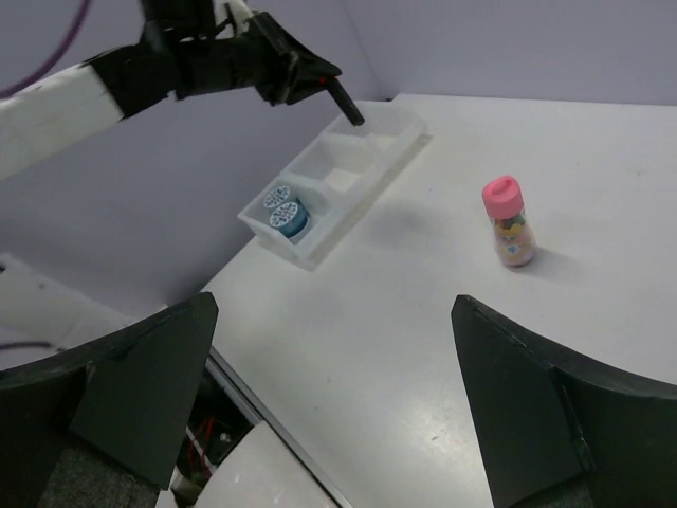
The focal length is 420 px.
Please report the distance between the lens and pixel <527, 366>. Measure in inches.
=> 3.4
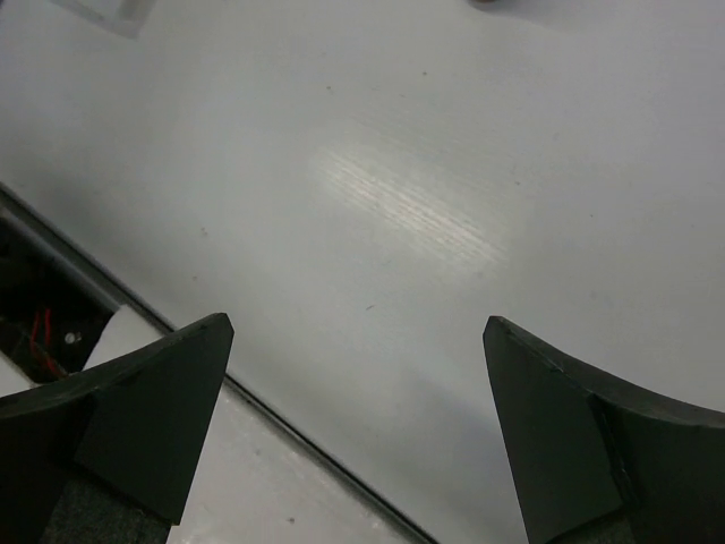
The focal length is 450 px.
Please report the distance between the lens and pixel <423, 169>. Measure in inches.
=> 12.8
